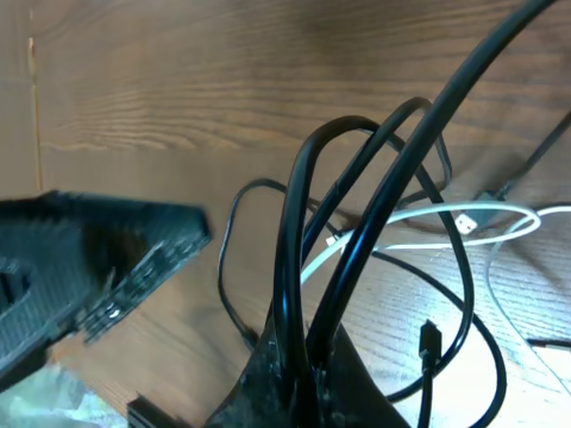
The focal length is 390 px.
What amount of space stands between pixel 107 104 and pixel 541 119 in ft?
1.834

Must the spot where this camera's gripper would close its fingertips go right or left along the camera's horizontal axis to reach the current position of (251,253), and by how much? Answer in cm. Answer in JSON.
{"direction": "left", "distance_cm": 3.8}

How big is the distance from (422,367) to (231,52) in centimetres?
34.4

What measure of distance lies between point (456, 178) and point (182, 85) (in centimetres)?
33.3

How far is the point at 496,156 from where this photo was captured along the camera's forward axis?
251mm

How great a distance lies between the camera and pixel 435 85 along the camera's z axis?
27.2 centimetres

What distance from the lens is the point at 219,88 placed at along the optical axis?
0.417 meters

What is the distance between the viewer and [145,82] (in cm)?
50.8

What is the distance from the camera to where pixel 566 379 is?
9.37 inches

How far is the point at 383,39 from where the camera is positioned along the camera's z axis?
293 mm

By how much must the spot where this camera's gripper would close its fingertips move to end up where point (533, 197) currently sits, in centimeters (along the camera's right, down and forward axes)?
(15.6, -4.5, 14.5)

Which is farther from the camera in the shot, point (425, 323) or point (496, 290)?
point (425, 323)

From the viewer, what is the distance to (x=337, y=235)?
33.6cm

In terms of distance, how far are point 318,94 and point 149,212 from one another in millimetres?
227

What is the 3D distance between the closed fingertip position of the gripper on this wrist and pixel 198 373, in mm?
454

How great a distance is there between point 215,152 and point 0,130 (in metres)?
0.583

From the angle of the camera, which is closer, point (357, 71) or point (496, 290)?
point (496, 290)

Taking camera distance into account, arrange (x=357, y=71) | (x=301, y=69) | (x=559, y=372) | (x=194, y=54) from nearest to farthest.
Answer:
(x=559, y=372) < (x=357, y=71) < (x=301, y=69) < (x=194, y=54)

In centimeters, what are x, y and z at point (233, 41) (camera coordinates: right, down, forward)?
(-5.3, -17.8, 39.6)

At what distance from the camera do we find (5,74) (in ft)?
2.446

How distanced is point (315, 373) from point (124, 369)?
2.183ft

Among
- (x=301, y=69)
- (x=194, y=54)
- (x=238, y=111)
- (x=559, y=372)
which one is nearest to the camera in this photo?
(x=559, y=372)

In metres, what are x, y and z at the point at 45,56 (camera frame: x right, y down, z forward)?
(-0.441, -0.291, 0.713)

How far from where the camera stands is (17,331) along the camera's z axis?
3.46 inches

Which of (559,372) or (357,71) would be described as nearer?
(559,372)

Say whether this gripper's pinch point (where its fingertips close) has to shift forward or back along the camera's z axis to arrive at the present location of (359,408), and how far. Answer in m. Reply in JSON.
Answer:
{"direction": "back", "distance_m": 0.040}

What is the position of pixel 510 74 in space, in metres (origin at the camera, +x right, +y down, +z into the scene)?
(0.144, -0.089, 0.240)
